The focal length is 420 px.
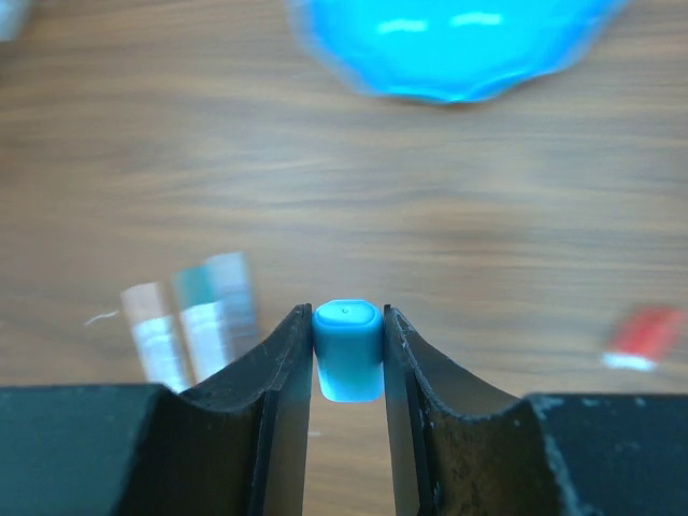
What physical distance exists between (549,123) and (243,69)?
0.715 ft

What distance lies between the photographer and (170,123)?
33.7 centimetres

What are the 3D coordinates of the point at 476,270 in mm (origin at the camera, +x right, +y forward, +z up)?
(83, 282, -4)

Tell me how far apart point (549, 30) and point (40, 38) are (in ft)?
1.344

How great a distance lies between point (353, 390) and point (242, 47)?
274mm

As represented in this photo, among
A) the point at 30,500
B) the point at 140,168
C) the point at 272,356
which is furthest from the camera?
the point at 140,168

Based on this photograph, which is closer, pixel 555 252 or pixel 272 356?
pixel 272 356

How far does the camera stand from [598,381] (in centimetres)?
26.8

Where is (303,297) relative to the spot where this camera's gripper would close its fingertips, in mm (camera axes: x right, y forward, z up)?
(-36, 171, -7)

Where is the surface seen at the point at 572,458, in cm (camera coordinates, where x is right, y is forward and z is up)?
(1.6, 3.1, -1.4)

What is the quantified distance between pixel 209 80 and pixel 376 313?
272 millimetres

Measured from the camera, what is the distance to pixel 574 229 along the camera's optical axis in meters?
0.261

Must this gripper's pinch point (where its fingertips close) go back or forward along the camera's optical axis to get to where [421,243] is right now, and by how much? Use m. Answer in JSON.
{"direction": "forward", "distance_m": 0.141}

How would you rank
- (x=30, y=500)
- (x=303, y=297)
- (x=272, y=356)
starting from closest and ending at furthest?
1. (x=30, y=500)
2. (x=272, y=356)
3. (x=303, y=297)

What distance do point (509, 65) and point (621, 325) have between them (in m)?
0.174

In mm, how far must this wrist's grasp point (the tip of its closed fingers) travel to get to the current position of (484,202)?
164

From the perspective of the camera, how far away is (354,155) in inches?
11.66

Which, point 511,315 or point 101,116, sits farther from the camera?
point 101,116

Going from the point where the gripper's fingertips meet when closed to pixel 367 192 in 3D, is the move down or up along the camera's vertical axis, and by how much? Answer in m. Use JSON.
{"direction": "up", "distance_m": 0.068}

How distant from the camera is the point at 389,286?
30.0cm

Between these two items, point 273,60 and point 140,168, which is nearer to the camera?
point 273,60

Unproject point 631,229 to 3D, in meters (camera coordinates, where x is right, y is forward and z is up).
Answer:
(0.168, 0.252, 0.021)

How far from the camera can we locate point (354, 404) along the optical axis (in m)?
0.324

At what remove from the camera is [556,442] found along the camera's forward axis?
0.031 metres

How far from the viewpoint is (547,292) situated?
271 mm

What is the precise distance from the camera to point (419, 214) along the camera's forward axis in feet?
0.945

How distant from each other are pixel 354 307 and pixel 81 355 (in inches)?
14.62
